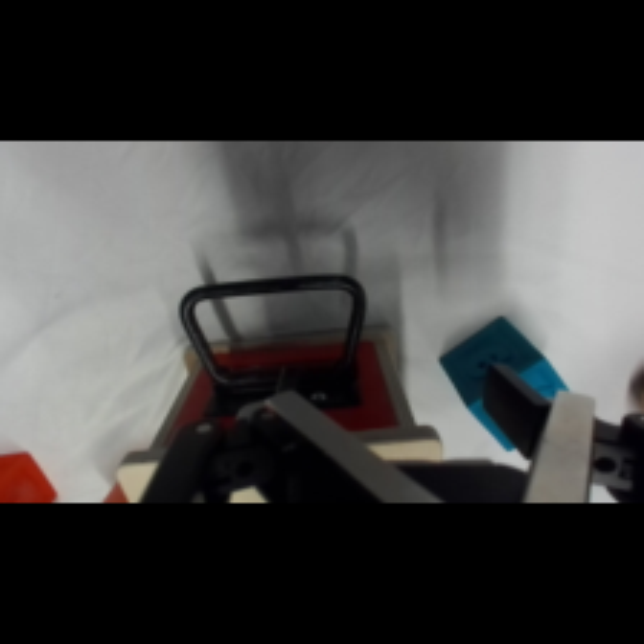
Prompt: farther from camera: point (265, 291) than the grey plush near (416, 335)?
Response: I can't tell, because I don't see any grey plush.

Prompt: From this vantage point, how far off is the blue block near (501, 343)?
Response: Roughly 0.235 metres

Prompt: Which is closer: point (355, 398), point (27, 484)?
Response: Point (355, 398)

